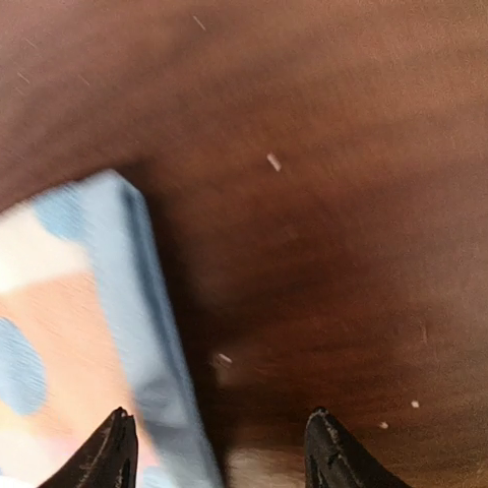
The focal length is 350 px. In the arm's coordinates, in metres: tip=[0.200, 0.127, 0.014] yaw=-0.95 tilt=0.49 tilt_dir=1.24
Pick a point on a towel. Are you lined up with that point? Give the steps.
Towel: at (36, 336)
Where the gripper would land: (228, 411)
Error right in the image ~ -0.070 m
Error up in the image ~ 0.021 m
Image right, in the arm's axes = (cos(yaw), sin(yaw)) = (cos(-0.95), sin(-0.95)) = (0.582, -0.813)
Image up, in the arm's axes = (-sin(yaw), cos(yaw)) = (0.813, 0.582)
Move = error right * image right + error up * image up = -0.070 * (0.582, -0.813) + 0.021 * (0.813, 0.582) = (-0.024, 0.069) m
Target = tip + move = (0.200, 0.127) + (-0.024, 0.069) = (0.176, 0.196) m
Length of the move = sqrt((-0.024)**2 + 0.069**2) = 0.073 m
Lined up (within 0.02 m)? 0.073 >= 0.02, so no
